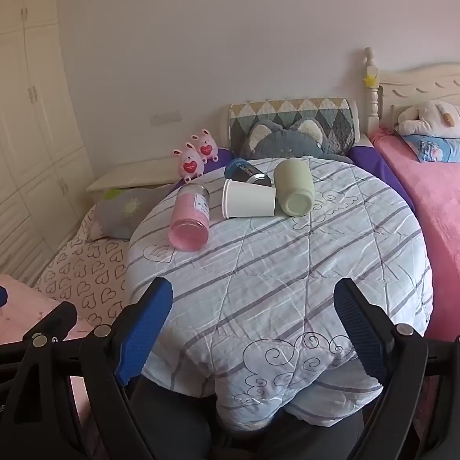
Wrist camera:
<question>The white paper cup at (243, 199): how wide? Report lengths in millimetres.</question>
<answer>I'd estimate 59 millimetres.</answer>
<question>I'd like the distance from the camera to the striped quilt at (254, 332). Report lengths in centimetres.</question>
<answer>Close to 26.0 centimetres.</answer>
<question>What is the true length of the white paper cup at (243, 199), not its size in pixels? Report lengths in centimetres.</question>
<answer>Probably 9.2 centimetres.</answer>
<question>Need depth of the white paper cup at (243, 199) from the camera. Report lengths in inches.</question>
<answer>Its depth is about 16.7 inches.</answer>
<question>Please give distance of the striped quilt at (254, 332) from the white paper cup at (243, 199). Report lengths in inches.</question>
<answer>~9.2 inches</answer>
